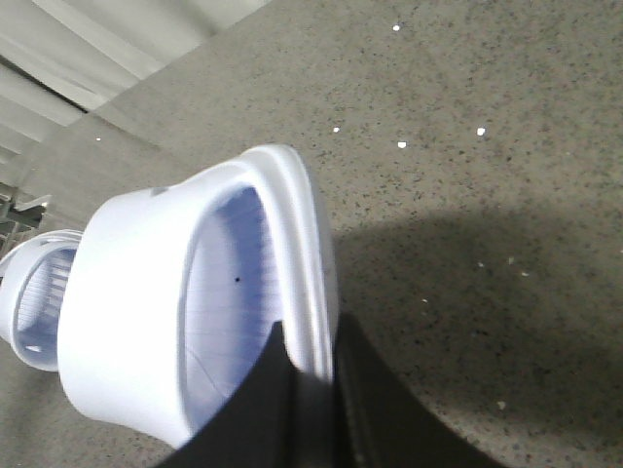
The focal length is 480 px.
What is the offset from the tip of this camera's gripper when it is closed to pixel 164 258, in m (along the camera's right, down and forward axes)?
(-0.039, -0.023, 0.003)

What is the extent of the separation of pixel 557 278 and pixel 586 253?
0.017 metres

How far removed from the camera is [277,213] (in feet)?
0.339

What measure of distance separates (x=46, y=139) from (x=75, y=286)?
1.129 m

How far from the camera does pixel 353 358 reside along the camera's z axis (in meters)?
0.091

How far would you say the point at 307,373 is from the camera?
0.292ft

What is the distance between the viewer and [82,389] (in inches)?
5.20

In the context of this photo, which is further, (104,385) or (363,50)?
(363,50)

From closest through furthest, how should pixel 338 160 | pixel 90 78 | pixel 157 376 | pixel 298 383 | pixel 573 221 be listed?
pixel 298 383
pixel 157 376
pixel 573 221
pixel 338 160
pixel 90 78

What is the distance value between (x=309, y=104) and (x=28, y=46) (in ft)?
1.901

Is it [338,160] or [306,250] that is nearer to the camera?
[306,250]

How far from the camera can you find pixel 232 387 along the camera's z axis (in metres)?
0.145

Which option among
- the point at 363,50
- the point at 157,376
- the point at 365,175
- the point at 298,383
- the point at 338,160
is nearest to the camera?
the point at 298,383

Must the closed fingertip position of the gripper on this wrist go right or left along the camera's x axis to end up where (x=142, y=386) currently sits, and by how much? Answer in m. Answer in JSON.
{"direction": "left", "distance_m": 0.044}

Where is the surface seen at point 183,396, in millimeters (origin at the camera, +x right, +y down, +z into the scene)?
(-32, 41, 116)

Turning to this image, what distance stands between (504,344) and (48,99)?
98.5 centimetres

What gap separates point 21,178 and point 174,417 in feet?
3.882

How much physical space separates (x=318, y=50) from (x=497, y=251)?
291 millimetres

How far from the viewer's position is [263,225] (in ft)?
0.485

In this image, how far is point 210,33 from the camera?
2.157 ft

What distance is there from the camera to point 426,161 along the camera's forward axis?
0.313 metres

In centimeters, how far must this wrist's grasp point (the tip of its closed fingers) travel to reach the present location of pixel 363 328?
17.9

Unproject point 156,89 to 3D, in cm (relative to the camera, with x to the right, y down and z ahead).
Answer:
(-24.3, -20.6, 73.3)

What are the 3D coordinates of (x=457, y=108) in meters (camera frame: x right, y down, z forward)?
(0.093, -0.076, 0.315)

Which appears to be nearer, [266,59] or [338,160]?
[338,160]

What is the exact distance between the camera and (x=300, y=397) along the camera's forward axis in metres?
0.079

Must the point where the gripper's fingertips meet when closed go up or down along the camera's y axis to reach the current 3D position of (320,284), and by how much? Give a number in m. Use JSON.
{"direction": "up", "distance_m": 0.019}
